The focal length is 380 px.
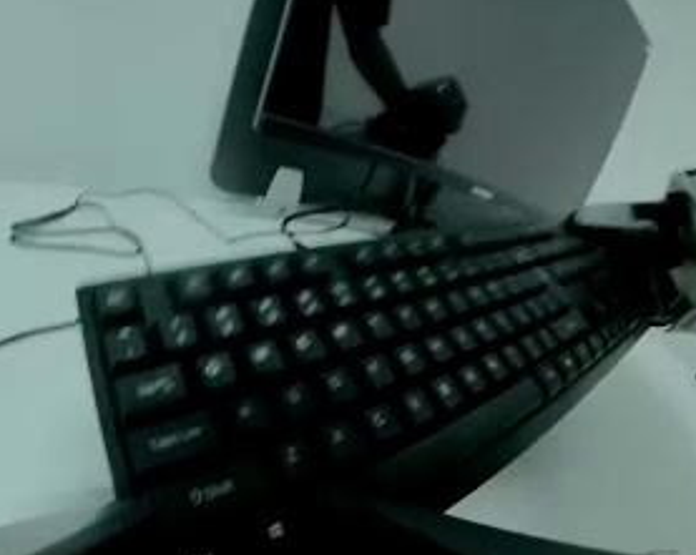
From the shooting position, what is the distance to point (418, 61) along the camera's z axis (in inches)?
13.65

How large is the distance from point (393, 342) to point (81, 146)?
1.236ft

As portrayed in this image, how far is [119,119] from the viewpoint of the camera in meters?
0.327

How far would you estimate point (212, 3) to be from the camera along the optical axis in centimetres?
31.9

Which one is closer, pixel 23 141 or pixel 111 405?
pixel 111 405

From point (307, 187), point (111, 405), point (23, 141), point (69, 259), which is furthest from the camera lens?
point (307, 187)

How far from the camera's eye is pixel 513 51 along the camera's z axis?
402mm

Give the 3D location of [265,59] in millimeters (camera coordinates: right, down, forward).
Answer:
(-72, -219, 348)

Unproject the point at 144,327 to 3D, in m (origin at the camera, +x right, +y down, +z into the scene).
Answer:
(-0.056, 0.014, 0.094)

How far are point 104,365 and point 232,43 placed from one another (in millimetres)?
375

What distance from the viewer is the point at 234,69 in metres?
0.353

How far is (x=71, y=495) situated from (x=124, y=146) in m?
0.352

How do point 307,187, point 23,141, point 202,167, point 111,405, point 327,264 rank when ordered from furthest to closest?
point 307,187
point 202,167
point 23,141
point 327,264
point 111,405

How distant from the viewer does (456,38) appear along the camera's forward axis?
1.164ft

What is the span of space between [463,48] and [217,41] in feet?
0.803

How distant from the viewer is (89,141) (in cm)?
32.0

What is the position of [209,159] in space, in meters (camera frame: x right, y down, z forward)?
(-0.150, -0.136, 0.401)

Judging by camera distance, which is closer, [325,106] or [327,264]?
[327,264]

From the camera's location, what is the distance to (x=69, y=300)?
19.3 centimetres

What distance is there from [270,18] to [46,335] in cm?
34.2

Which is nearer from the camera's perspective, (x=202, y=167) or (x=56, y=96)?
(x=56, y=96)

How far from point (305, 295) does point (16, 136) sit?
0.379 metres

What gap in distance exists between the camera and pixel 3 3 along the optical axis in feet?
0.740
